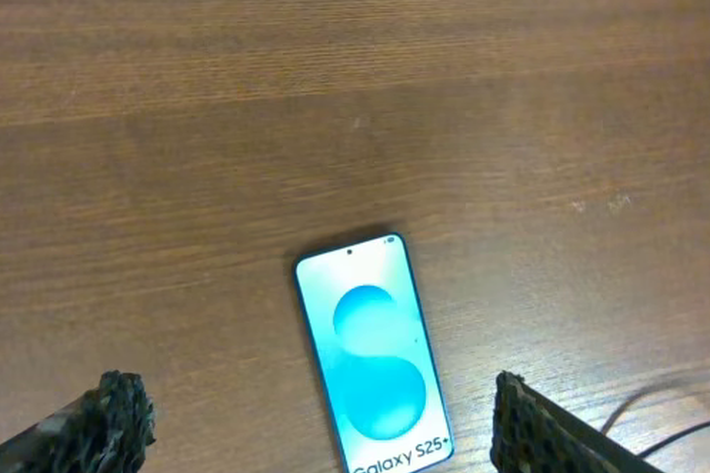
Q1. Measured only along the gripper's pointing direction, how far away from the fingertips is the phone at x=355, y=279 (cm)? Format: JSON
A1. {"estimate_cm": 18.1}

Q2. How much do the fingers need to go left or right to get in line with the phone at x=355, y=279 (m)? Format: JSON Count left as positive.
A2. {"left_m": -0.016}

